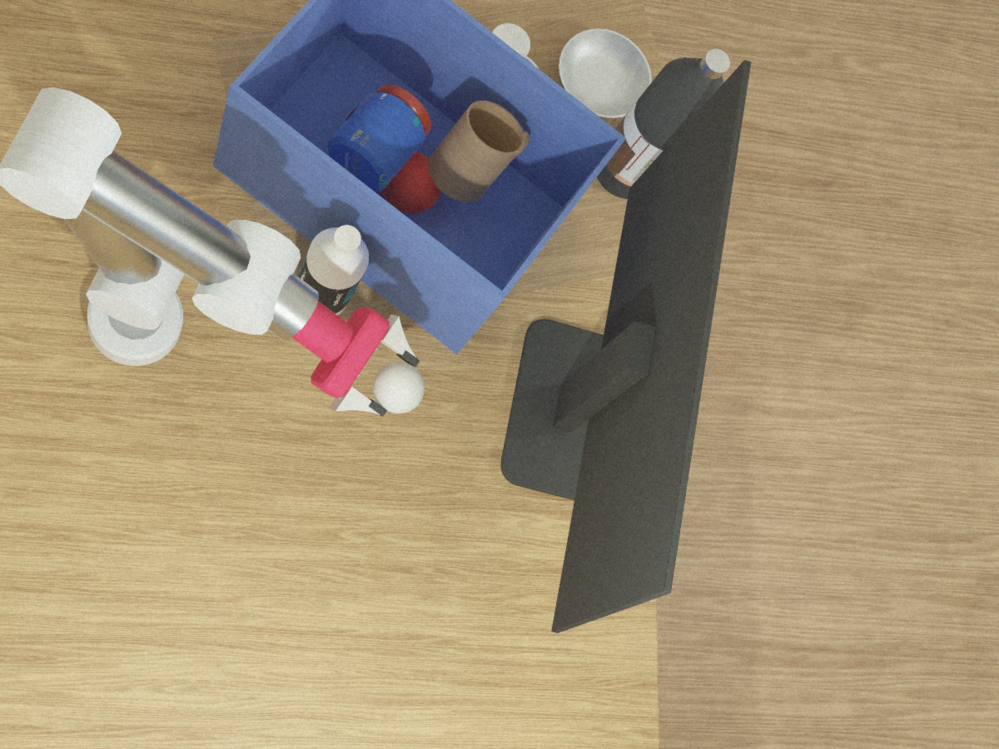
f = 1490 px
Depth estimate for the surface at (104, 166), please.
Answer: Looks like 5 ft.
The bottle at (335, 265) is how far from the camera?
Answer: About 6 ft.
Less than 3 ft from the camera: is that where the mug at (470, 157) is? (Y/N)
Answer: N
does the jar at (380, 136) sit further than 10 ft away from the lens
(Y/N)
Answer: N
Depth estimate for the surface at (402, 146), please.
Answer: The depth is 6 ft.
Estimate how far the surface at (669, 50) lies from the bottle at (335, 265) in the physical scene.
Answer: Close to 4 ft.
